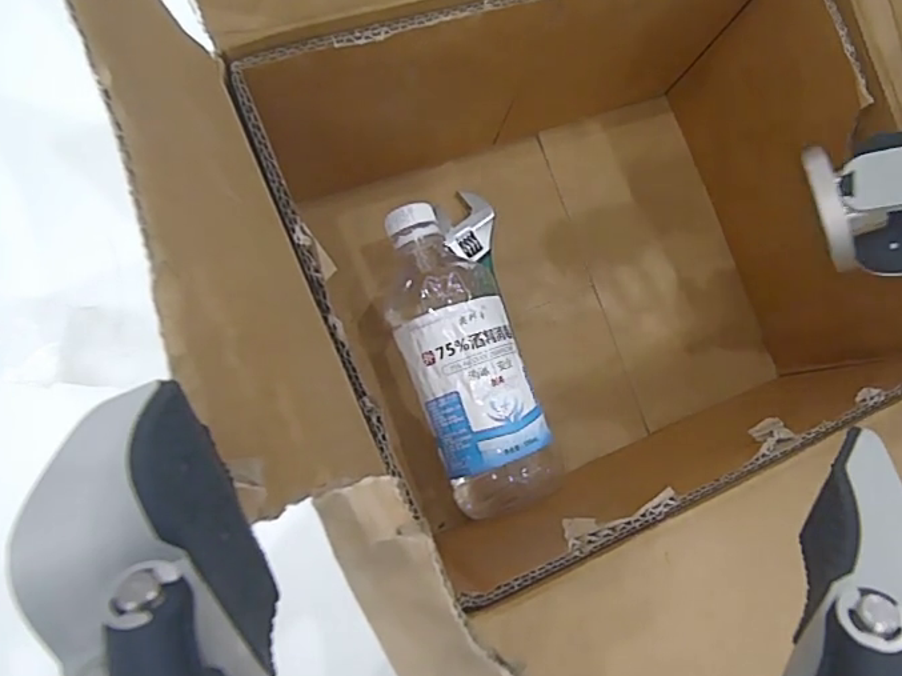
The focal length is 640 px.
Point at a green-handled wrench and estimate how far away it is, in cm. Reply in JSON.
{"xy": [470, 224], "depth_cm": 41.2}
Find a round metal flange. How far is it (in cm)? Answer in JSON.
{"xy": [830, 211], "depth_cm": 25.5}
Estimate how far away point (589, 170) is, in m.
0.45
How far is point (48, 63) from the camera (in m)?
0.36
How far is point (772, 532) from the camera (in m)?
0.27
